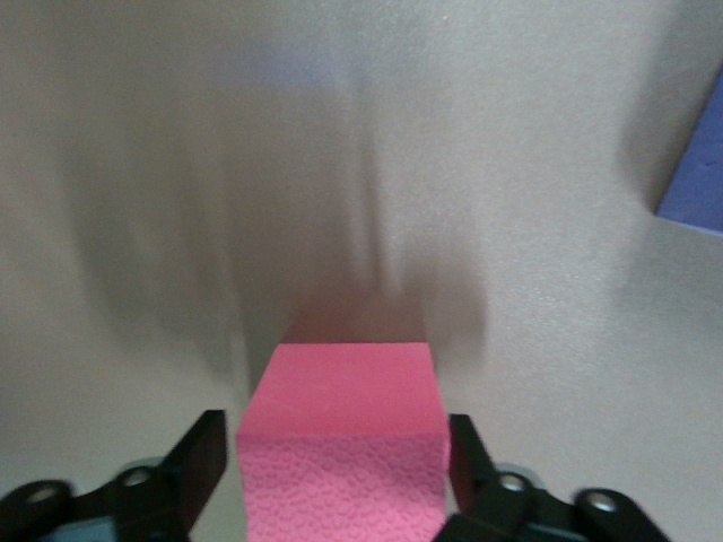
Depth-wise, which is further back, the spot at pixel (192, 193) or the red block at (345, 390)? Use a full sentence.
For the spot at pixel (192, 193) versus the red block at (345, 390), the deeper object is the spot at pixel (192, 193).
